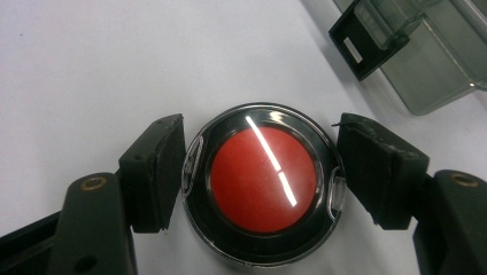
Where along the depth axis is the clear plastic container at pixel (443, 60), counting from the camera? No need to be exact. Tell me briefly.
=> Roughly 8 centimetres from the viewpoint.
